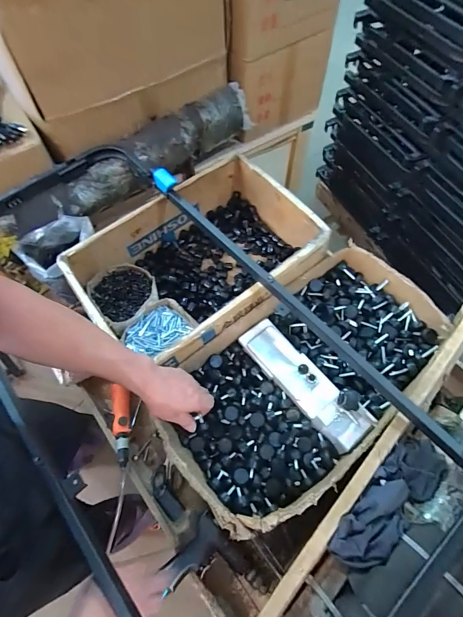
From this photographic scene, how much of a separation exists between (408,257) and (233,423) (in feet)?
3.854

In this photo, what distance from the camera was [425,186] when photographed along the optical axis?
122.7cm

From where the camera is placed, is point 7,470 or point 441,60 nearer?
point 7,470

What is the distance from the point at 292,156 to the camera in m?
1.386

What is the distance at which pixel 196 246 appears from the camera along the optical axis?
960 millimetres

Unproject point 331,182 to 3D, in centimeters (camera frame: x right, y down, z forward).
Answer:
(51.4, -64.8, 174.8)

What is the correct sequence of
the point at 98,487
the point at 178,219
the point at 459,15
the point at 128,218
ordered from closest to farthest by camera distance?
the point at 128,218
the point at 178,219
the point at 459,15
the point at 98,487

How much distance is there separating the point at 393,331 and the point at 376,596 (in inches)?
18.86

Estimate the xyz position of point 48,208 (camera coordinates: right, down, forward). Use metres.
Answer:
(-0.442, -0.241, 0.821)

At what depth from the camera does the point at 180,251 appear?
931 millimetres

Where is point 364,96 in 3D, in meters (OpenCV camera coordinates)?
(0.545, -0.867, 1.393)

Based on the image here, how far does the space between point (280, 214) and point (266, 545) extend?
73.2 cm

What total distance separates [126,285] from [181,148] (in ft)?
1.337

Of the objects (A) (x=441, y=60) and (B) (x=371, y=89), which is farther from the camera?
(B) (x=371, y=89)

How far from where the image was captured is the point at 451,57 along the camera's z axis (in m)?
1.003

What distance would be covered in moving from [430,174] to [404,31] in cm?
46.9

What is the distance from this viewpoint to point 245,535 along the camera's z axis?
531 millimetres

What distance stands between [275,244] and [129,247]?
387mm

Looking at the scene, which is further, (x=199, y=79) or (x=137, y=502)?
(x=137, y=502)

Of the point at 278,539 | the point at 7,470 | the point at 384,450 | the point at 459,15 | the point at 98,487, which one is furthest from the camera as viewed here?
the point at 98,487

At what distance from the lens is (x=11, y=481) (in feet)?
1.655

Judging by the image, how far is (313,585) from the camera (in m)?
0.498

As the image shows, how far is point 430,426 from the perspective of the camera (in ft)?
1.701
